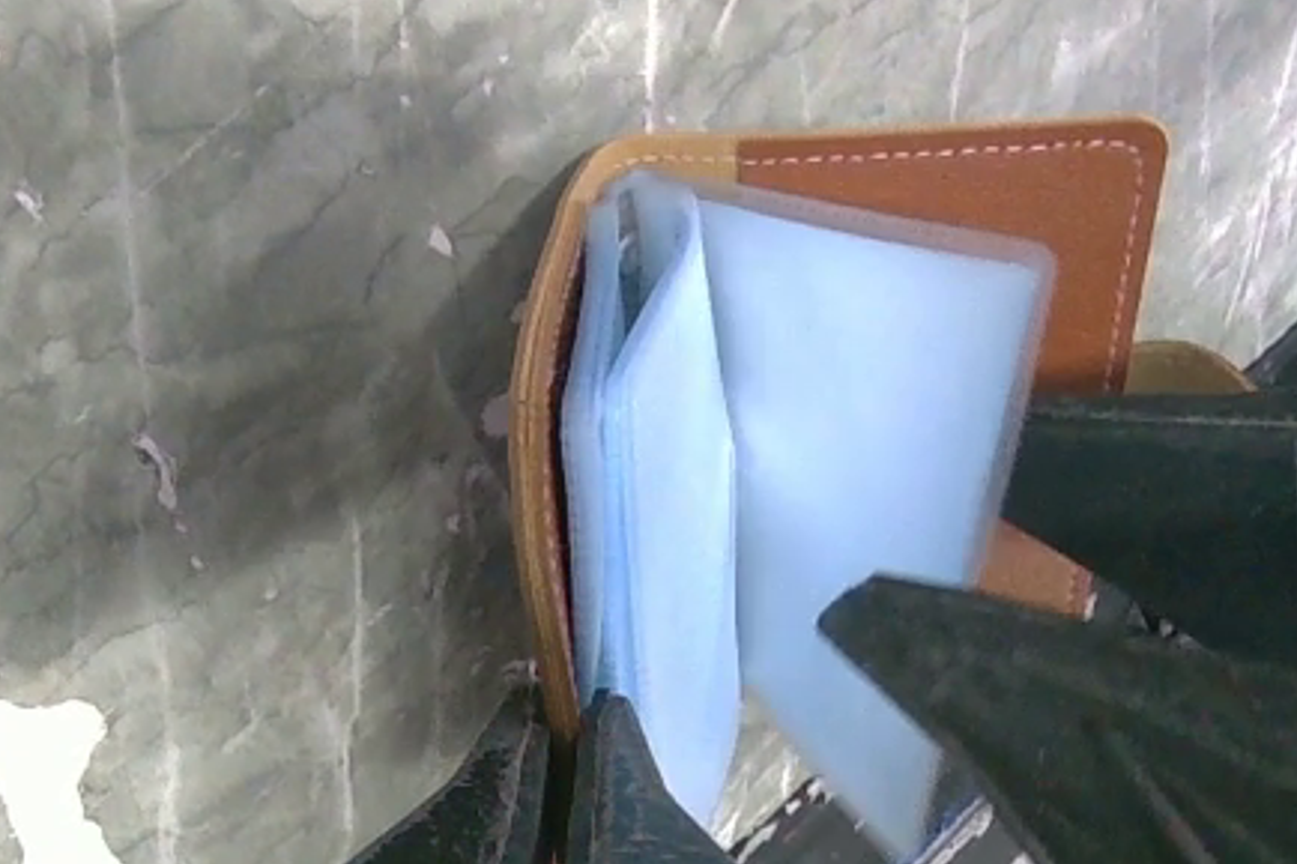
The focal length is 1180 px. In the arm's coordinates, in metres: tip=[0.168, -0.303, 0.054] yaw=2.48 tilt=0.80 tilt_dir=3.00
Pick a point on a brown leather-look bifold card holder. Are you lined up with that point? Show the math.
Brown leather-look bifold card holder: at (1068, 189)
Going straight down, the gripper lands at: (428, 580)
Gap right in the picture ≈ 0.073 m
Gap up in the picture ≈ 0.057 m
Picture right, in the arm's axes = (cos(yaw), sin(yaw)) = (cos(2.48), sin(2.48)) = (-0.789, 0.614)
Picture up, in the arm's axes = (-sin(yaw), cos(yaw)) = (-0.614, -0.789)
Move = gap right × picture right + gap up × picture up = 0.073 × (-0.789, 0.614) + 0.057 × (-0.614, -0.789) = (-0.093, 0.000) m
New position = tip + move = (0.168, -0.303) + (-0.093, 0.000) = (0.075, -0.303) m
Distance to move = √((-0.093)² + 0.000²) = 0.093 m
Lined up (within 0.02 m)? 0.093 ≥ 0.02, so no
